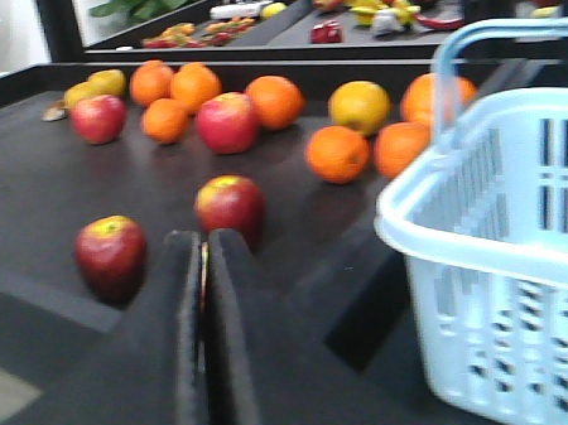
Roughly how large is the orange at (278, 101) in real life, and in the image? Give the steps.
Physical span ≈ 8.8 cm
Edge pixels: (265, 76), (290, 124)
Apparent span = sqrt((290 - 265)^2 + (124 - 76)^2) = 54 px
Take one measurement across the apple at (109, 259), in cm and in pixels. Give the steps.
Physical span ≈ 6.9 cm
Edge pixels: (76, 259), (145, 259)
Apparent span = 145 - 76 = 69 px
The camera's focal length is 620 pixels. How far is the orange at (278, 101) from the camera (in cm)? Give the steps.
Distance = focal length * physical span / apparent span = 620 * 8.8 / 54 = 101.0 cm
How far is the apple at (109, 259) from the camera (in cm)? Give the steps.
Distance = focal length * physical span / apparent span = 620 * 6.9 / 69 = 62.0 cm
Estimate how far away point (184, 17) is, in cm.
204.2
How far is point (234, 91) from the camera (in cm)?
124.6
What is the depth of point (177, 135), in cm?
104.8
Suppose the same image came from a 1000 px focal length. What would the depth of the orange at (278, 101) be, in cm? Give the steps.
Distance = focal length * physical span / apparent span = 1000 * 8.8 / 54 = 163.0 cm
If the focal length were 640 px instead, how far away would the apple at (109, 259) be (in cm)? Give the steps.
Distance = focal length * physical span / apparent span = 640 * 6.9 / 69 = 64.0 cm
